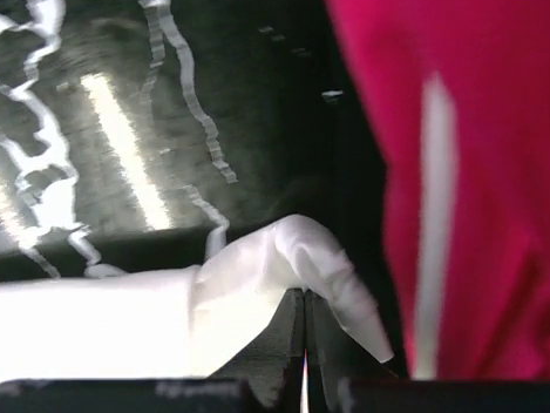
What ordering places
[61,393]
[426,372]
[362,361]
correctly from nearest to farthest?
[61,393] → [362,361] → [426,372]

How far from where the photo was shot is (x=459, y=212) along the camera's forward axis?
0.257 ft

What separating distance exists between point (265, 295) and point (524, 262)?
8.7 cm

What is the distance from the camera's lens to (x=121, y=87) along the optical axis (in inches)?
4.76

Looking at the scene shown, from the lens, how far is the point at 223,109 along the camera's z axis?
12.4 centimetres

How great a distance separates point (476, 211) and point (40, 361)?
0.490ft

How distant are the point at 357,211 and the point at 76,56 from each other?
8.5 centimetres

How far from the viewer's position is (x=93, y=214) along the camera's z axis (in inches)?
5.50

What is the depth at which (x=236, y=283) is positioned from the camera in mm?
142

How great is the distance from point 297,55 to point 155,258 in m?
0.076

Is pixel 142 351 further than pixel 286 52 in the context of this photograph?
Yes

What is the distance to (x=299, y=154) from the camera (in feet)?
0.426

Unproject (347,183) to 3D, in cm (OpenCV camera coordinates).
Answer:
(2.1, -0.7, 13.4)

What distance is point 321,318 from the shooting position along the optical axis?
0.112 meters

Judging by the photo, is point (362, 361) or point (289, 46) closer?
point (362, 361)

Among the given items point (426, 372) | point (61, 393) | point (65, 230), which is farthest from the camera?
point (65, 230)

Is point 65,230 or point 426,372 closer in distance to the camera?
point 426,372

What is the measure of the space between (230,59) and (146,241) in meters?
0.062

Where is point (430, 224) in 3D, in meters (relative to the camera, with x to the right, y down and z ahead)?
(0.031, 0.004, 0.088)

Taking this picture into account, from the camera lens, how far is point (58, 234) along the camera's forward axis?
0.143 meters

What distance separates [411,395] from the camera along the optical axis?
0.032m

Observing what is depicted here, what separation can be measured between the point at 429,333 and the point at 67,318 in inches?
4.45

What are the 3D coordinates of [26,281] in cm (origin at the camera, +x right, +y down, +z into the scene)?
(-8.0, 2.4, 15.2)
